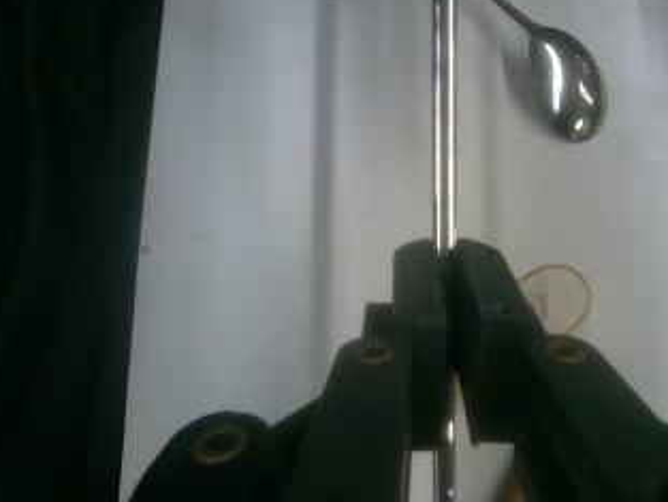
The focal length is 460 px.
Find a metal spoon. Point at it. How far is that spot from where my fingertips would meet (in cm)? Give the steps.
Where the fingertips would meet: pixel (439, 281), depth ≈ 11.2 cm
Metal spoon: pixel (568, 82), depth ≈ 19.7 cm
Forward = object depth - fingertip depth = 19.7 - 11.2 = 8.5 cm
Right of the fingertips ≈ 6.2 cm
Down from the fingertips ≈ -7.9 cm
Total distance = √(forward² + right² + down²) = √(8.5² + 6.2² + (-7.9)²) = 13.2 cm
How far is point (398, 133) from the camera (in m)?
0.187
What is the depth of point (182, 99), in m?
0.173
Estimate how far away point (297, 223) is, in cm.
17.2
